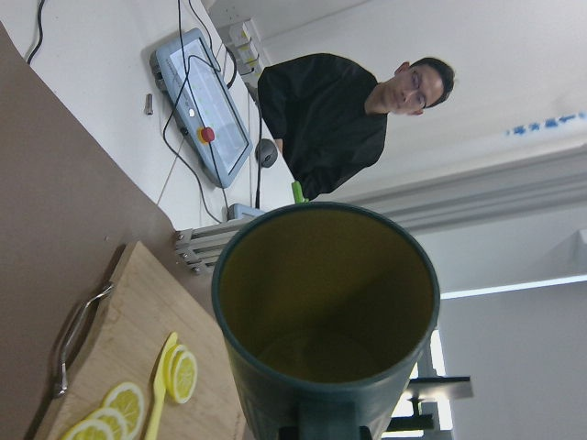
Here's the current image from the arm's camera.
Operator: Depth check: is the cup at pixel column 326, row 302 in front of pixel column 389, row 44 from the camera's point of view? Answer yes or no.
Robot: yes
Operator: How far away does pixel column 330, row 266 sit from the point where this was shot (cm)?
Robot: 18.1 centimetres
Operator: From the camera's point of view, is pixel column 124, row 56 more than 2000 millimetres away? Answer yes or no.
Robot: no
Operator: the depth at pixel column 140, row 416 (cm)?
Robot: 44.1 centimetres
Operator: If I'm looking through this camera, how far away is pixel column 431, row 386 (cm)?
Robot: 100.4 centimetres
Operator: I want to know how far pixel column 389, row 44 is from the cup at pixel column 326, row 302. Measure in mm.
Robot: 2437 millimetres
